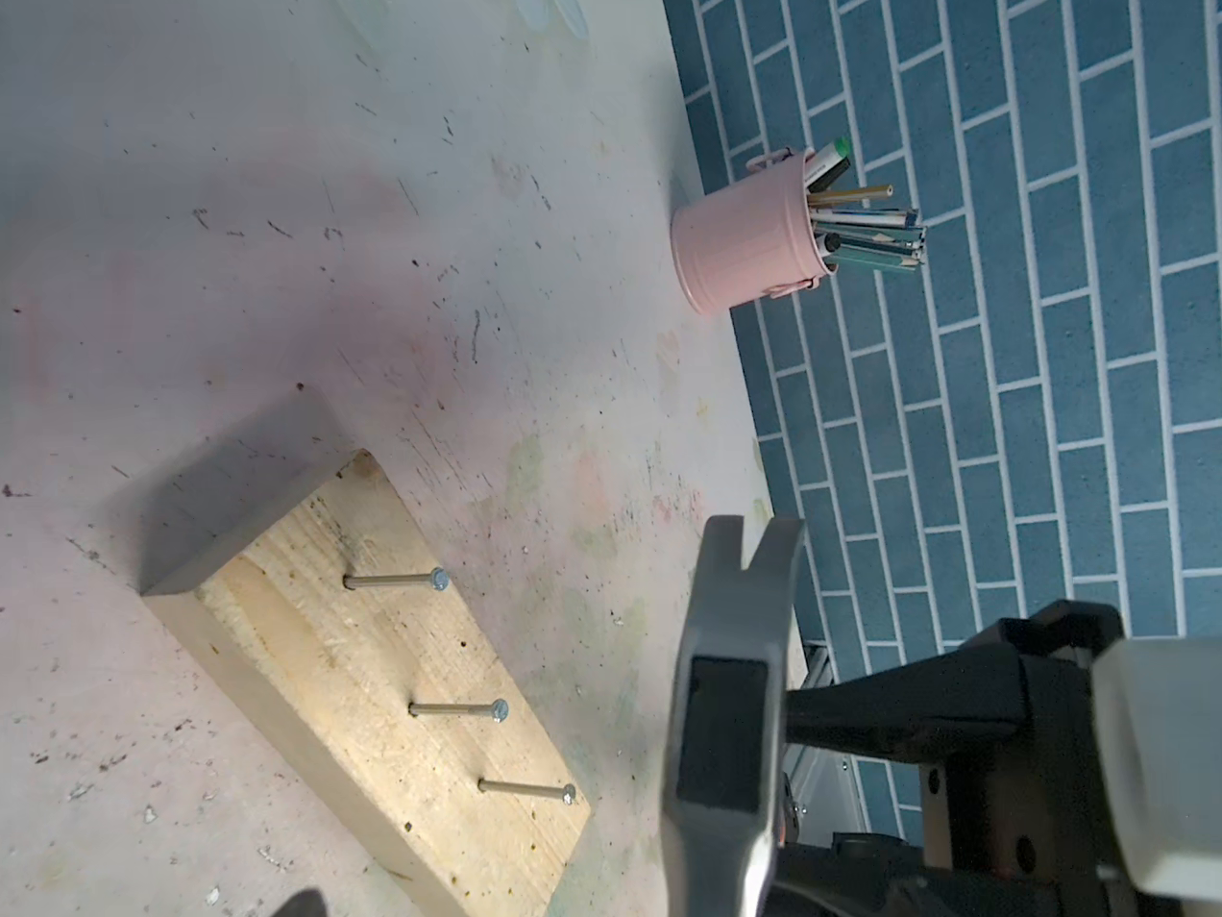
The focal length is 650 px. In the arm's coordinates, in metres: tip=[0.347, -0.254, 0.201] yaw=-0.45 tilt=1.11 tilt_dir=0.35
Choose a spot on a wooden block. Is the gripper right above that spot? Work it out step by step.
Wooden block: at (315, 654)
Where the gripper would land: (116, 790)
Error right in the image ~ 0.038 m
Error up in the image ~ 0.039 m
Image right, in the arm's axes = (cos(yaw), sin(yaw)) = (cos(-0.45), sin(-0.45)) = (0.900, -0.435)
Image up, in the arm's axes = (-sin(yaw), cos(yaw)) = (0.435, 0.900)
Move = error right * image right + error up * image up = 0.038 * (0.900, -0.435) + 0.039 * (0.435, 0.900) = (0.051, 0.019) m
Goal = tip + move = (0.347, -0.254) + (0.051, 0.019) = (0.398, -0.235) m
Distance to move = sqrt(0.051**2 + 0.019**2) = 0.054 m
Lined up (within 0.02 m)? 0.054 >= 0.02, so no
